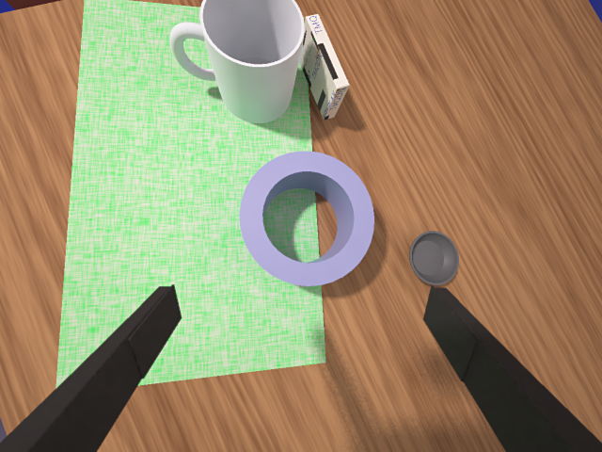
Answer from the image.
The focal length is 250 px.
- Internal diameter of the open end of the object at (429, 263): 5.1 cm
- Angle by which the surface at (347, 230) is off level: 89°
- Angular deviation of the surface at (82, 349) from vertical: 90°
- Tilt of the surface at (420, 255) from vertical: 90°
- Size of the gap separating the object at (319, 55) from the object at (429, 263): 15.5 cm
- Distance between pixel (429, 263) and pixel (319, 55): 23.3 cm
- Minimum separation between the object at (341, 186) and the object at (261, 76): 5.6 cm
